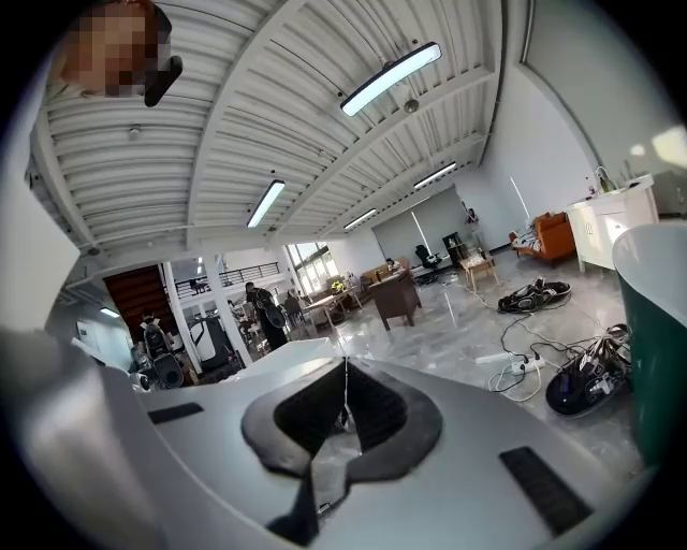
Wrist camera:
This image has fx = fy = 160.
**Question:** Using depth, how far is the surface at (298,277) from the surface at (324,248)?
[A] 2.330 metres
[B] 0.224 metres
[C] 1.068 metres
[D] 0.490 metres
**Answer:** [C] 1.068 metres

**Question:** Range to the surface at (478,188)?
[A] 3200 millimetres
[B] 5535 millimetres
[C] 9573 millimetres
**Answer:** [A] 3200 millimetres

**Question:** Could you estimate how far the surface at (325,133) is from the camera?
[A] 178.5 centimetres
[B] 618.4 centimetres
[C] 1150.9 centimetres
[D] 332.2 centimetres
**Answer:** [A] 178.5 centimetres

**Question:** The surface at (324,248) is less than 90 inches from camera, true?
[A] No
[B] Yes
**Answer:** [A] No

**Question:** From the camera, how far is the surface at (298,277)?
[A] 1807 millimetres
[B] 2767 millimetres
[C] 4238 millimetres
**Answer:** [C] 4238 millimetres

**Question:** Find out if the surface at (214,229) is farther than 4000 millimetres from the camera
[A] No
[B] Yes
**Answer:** [A] No

